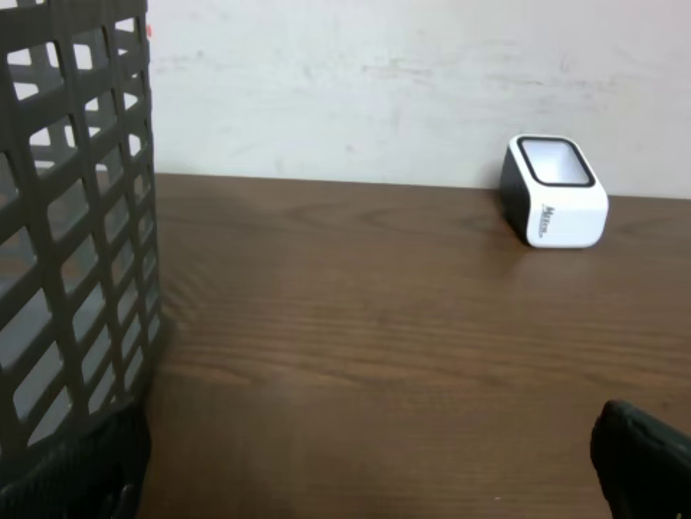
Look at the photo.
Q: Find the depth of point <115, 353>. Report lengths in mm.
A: 229 millimetres from the camera.
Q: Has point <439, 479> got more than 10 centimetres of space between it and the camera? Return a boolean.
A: true
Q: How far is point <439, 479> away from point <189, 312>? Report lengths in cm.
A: Estimated: 23.2 centimetres.
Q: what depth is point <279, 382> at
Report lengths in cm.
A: 32.4 centimetres, roughly.
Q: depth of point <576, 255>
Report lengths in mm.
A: It's about 486 millimetres away.
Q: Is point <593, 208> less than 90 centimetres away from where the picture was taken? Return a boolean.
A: true
